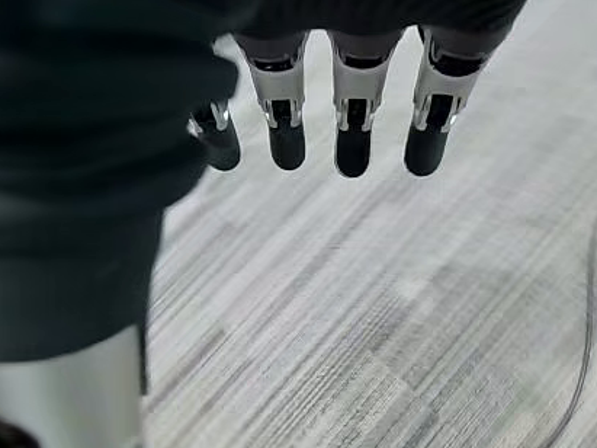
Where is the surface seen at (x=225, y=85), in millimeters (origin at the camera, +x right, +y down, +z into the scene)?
(-11, -21, 75)

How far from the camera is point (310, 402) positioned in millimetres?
638

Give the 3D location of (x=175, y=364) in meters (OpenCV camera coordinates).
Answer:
(-0.202, 0.230, 0.743)

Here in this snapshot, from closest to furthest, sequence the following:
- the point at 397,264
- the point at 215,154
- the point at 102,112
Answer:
the point at 102,112
the point at 215,154
the point at 397,264

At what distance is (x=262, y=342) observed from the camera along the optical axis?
0.707 meters

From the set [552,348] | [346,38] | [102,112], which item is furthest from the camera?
[552,348]

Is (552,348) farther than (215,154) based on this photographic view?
Yes

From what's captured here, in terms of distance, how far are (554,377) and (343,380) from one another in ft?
0.898

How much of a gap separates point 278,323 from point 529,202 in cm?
42.0

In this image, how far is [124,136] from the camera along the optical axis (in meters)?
0.055

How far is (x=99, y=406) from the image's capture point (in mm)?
65

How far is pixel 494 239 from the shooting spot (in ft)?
2.179

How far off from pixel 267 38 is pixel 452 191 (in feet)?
2.170

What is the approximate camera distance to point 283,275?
0.750 metres

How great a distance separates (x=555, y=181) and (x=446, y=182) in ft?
0.508

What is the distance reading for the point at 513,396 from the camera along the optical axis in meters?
0.560

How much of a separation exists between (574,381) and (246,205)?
58.0cm

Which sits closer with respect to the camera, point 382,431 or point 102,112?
point 102,112

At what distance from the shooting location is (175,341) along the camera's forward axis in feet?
2.507

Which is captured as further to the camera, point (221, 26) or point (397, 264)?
point (397, 264)

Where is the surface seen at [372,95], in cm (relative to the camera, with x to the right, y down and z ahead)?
(2.6, -4.5, 16.6)

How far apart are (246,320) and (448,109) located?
624mm

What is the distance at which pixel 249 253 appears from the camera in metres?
0.794
